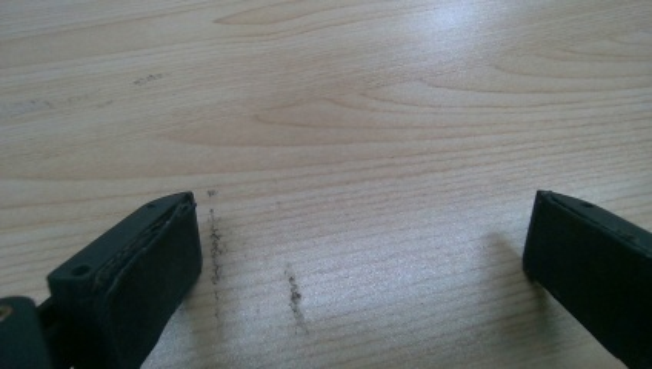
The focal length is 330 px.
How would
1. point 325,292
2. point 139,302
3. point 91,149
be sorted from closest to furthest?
point 139,302, point 325,292, point 91,149

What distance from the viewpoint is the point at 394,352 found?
0.090 m

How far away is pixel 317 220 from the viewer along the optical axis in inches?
4.18

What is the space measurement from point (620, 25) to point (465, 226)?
122mm

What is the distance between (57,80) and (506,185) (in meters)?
0.173

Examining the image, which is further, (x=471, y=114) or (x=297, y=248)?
(x=471, y=114)

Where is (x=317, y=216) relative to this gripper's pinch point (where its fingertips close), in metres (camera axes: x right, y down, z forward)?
(-0.012, 0.003, -0.007)

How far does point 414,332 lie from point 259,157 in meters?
0.073

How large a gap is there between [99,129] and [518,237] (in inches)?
5.86

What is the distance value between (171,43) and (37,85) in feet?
0.175

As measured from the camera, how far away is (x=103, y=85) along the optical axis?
5.12 inches

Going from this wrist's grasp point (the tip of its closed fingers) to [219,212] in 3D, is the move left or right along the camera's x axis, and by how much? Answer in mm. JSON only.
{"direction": "left", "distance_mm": 44}

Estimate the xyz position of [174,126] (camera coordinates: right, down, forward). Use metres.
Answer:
(-0.056, -0.021, 0.122)

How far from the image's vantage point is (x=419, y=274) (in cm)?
9.9

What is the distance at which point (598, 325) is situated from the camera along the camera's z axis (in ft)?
0.218

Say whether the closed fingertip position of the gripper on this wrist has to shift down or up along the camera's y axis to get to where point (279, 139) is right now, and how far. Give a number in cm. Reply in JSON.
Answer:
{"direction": "up", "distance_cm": 2.4}

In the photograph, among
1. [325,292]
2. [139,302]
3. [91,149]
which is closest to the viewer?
[139,302]

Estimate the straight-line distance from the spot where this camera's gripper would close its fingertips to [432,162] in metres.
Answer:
0.031

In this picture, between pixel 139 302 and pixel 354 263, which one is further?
pixel 354 263

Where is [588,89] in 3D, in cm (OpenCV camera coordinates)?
(10.1, -3.7, 12.8)

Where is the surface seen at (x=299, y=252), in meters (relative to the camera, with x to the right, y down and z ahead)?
(-0.008, 0.021, 0.102)

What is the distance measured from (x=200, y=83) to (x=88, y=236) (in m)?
0.067

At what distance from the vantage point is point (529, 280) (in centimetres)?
9.8

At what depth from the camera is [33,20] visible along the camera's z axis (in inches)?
5.72

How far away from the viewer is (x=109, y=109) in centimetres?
12.5

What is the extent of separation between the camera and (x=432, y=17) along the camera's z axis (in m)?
0.145
